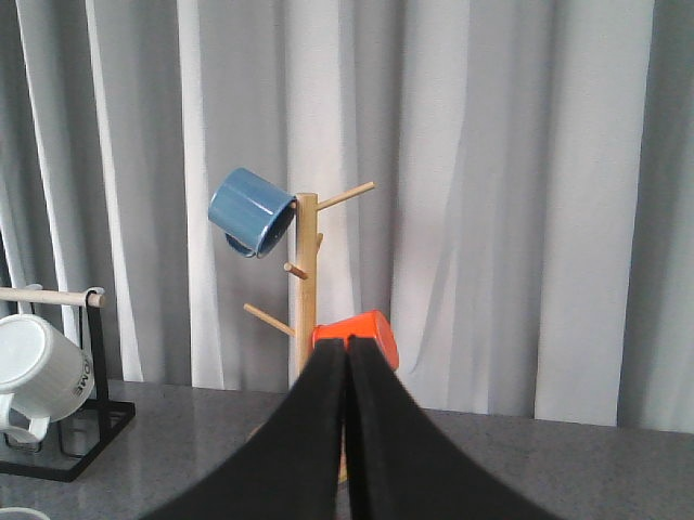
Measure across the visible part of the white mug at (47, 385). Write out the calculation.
Physical size ≈ 11.3 cm
Edges: (47, 322), (47, 429)
Size in pixels = 429 − 322 = 107 px
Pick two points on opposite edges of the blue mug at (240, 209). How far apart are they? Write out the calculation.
Physical size ≈ 8.1 cm
Edges: (215, 194), (282, 234)
Size in pixels = √((282 − 215)² + (234 − 194)²) = 78 px
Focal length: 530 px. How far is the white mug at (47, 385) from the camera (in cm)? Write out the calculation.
Distance = focal length × physical size / size in pixels = 530 × 11.3 / 107 = 56.0 cm
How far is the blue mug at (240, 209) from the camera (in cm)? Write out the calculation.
Distance = focal length × physical size / size in pixels = 530 × 8.1 / 78 = 55.0 cm
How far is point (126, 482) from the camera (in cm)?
55.3
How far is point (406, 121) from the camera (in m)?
0.616
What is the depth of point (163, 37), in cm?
66.1
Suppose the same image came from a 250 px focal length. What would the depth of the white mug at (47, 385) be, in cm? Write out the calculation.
Distance = focal length × physical size / size in pixels = 250 × 11.3 / 107 = 26.4 cm
